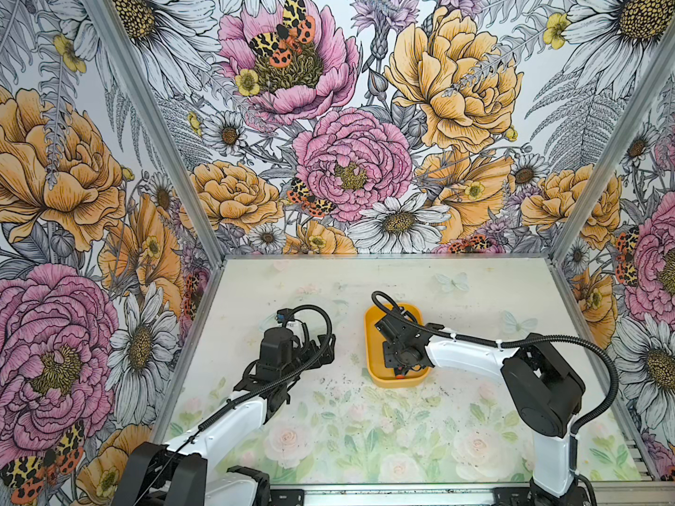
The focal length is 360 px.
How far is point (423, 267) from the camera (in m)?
1.221
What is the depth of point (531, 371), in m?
0.513
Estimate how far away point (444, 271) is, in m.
1.220
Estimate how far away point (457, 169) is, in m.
1.029
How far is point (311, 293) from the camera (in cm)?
114.0
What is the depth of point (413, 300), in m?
1.125
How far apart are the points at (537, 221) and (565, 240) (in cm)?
12.4
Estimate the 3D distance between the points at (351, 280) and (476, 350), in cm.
64.8
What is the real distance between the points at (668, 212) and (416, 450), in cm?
79.8
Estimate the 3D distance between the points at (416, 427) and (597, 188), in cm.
85.8
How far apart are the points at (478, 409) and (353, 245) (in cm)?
66.7
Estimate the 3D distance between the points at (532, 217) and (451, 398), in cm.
65.2
